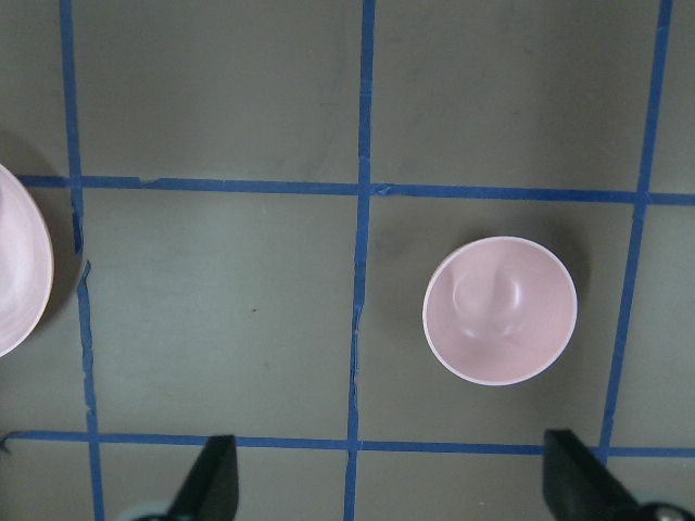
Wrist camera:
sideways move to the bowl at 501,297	Right by 4.7 inches.
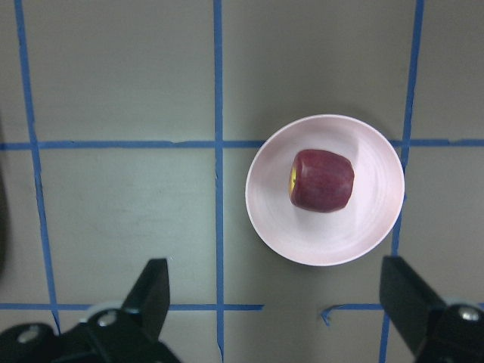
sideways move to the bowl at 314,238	Right by 2.8 inches.
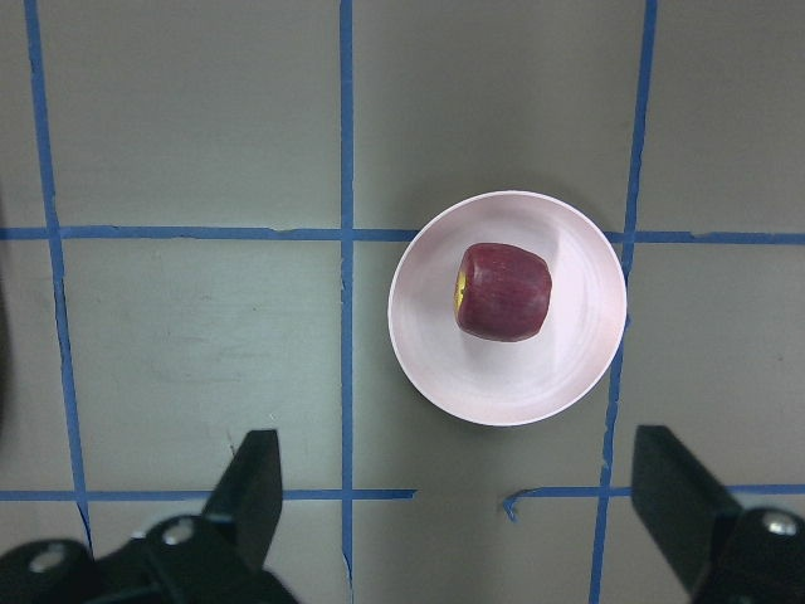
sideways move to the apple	Right by 1.9 inches.
